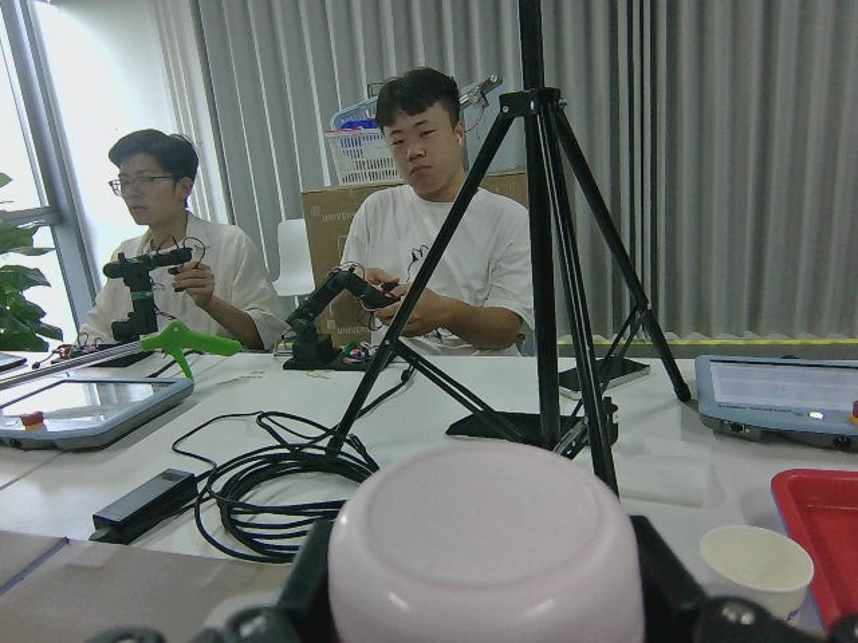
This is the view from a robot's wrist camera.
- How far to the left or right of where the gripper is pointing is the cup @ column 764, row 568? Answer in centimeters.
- right: 21 centimeters
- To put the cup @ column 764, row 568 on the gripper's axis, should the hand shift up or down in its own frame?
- down
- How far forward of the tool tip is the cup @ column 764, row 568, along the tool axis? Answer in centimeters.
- roughly 25 centimeters
